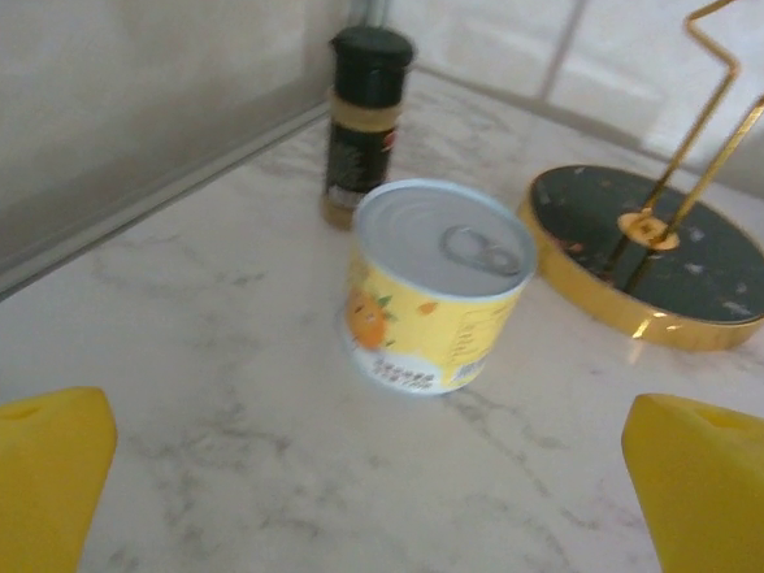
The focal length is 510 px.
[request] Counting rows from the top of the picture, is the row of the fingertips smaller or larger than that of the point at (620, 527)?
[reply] Smaller.
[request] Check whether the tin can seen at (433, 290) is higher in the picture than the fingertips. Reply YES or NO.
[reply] YES.
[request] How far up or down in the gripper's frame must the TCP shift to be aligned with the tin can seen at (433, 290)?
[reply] 28mm down.
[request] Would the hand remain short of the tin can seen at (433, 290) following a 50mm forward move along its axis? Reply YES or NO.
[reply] YES.
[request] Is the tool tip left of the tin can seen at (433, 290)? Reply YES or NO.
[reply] YES.
